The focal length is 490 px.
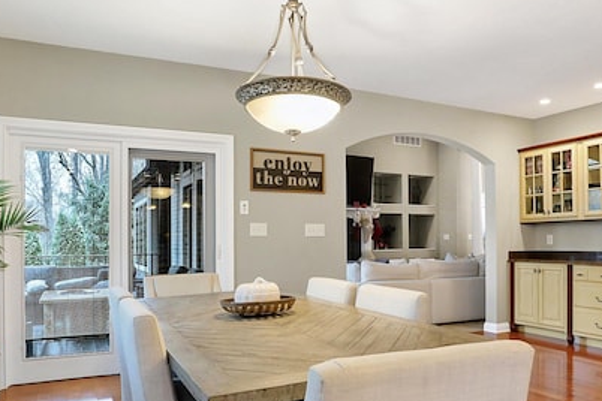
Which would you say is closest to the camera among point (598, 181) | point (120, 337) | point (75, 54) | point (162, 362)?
point (162, 362)

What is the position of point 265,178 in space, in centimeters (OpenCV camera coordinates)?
(-31, -18, 442)

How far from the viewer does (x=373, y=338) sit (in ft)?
5.64

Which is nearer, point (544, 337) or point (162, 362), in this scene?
point (162, 362)

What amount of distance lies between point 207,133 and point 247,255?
1.09 metres

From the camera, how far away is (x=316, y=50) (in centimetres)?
393

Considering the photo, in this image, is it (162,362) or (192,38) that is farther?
(192,38)

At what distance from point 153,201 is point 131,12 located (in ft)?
5.29

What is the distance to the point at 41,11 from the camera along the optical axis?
3233 mm

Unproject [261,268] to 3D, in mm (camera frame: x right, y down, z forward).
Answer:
(-352, 614, 4339)

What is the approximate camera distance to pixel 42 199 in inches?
148

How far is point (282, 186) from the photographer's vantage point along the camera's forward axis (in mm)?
4498

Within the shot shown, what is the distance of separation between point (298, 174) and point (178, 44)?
1511 millimetres

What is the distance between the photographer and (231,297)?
9.44 ft

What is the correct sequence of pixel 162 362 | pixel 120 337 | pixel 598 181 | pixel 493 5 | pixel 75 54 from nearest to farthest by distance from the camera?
pixel 162 362, pixel 120 337, pixel 493 5, pixel 75 54, pixel 598 181

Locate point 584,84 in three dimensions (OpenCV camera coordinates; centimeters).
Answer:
(265, -107, 471)

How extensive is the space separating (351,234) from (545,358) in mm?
4465

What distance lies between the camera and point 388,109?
5.07m

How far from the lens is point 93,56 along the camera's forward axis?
3.88 meters

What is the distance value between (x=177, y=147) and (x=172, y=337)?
258cm

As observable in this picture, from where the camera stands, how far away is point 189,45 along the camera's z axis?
150 inches

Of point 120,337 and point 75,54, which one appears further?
point 75,54

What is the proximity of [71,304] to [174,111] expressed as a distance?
175 cm
